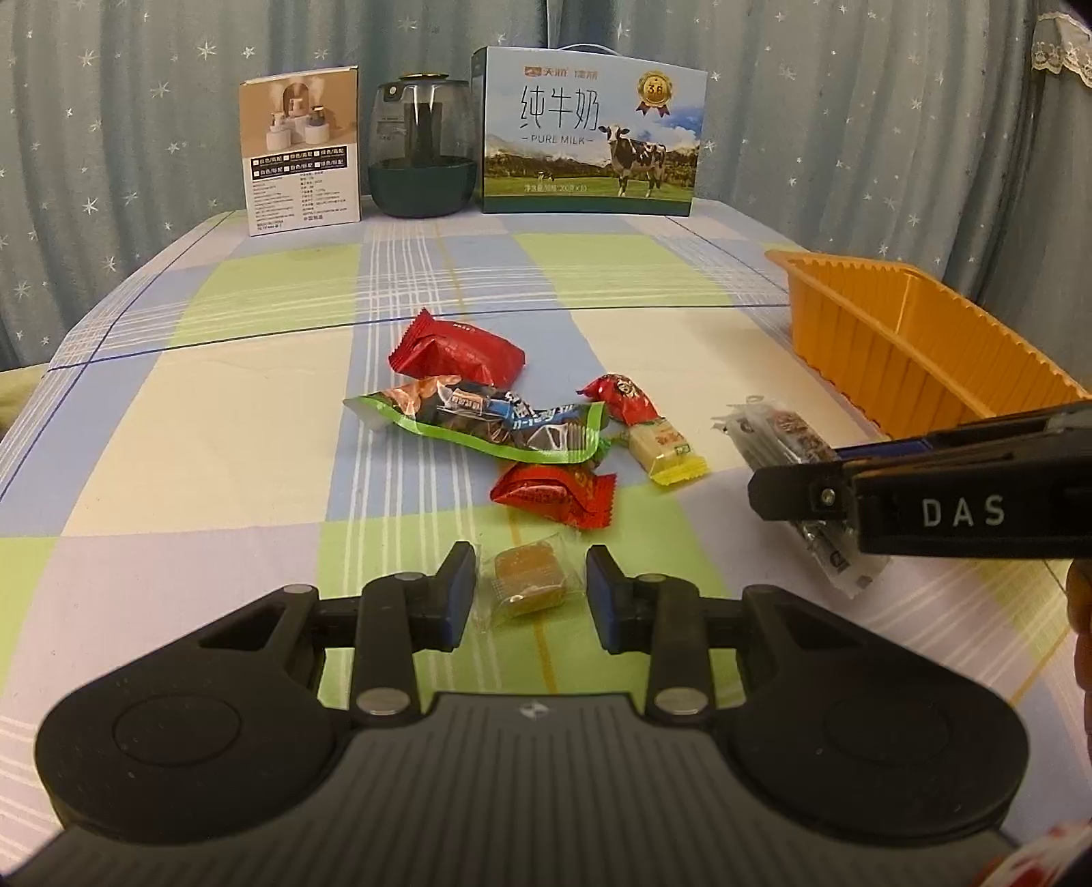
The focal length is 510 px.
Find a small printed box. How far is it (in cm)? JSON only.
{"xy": [578, 130], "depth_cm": 51.0}
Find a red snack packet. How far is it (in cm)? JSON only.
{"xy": [434, 346], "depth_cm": 25.1}
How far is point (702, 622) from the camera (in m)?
0.082
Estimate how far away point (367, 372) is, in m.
0.279
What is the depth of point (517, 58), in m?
0.445
